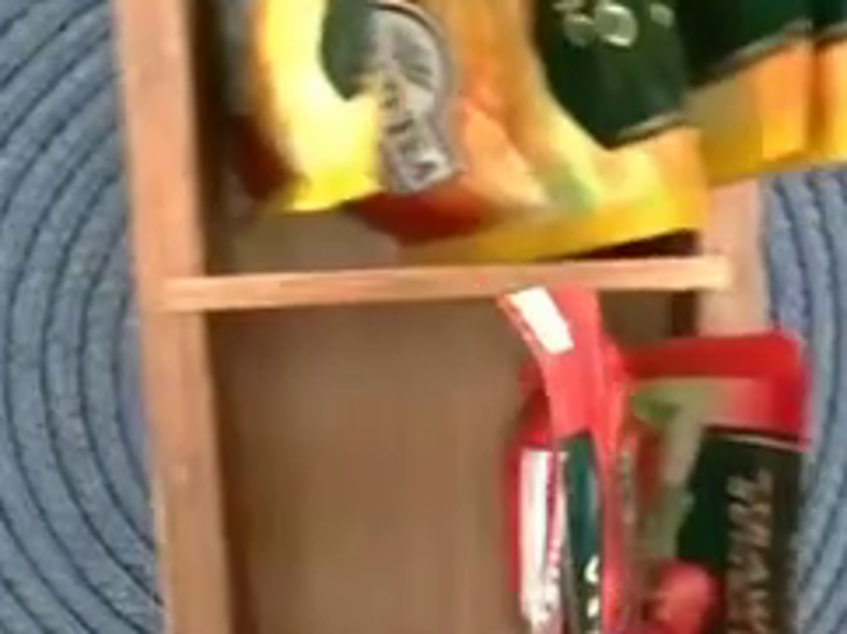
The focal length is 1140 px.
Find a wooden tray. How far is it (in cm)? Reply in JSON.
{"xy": [334, 359], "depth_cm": 18.1}
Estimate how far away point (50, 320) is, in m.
0.18
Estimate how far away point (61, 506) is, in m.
0.19
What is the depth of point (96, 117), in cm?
18.0
